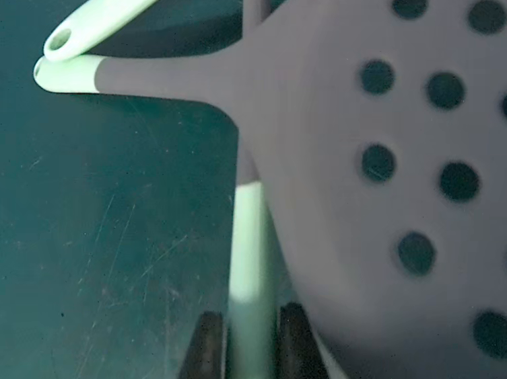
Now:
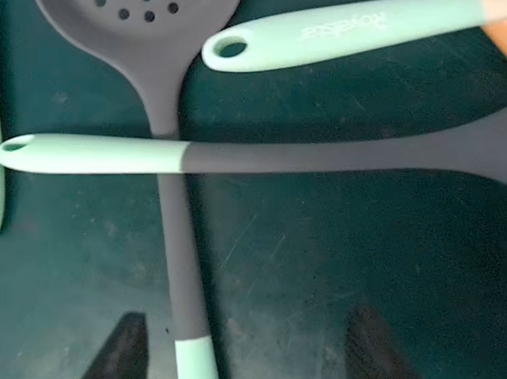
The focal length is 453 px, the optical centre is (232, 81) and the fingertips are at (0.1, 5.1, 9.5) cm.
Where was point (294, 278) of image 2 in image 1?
[144, 238]
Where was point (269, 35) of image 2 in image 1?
[84, 17]
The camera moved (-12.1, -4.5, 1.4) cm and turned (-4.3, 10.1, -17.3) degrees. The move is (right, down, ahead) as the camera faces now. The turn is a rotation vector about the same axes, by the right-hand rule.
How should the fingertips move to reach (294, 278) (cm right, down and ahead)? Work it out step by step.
Same point in image 1: (144, 238)
Lens distortion: small
Without the rotation = (144, 238) rotated by (4.3, -10.1, 17.3) degrees = (21, 163)
Parallax in x = 21 − 294 = -273 px
Pixels from centre = 21 − 232 = -211 px
Depth = (focal length × move right − pixels from centre × move ahead) ÷ parallax = (453 × (-12.1) − (-211) × 1.4) ÷ (-273) = (-5481.3 − (-295.4)) ÷ (-273) = -5185.9 ÷ (-273) = 19.0 cm
Right of the camera ≈ 2.6 cm
Down from the camera ≈ 7.7 cm
Offset = (right, down, depth) − fingertips = (2.6, 7.7, 19.0) − (0.1, 5.1, 9.5) = (2.5, 2.6, 9.5) cm
Is that point where the fingertips would close? no
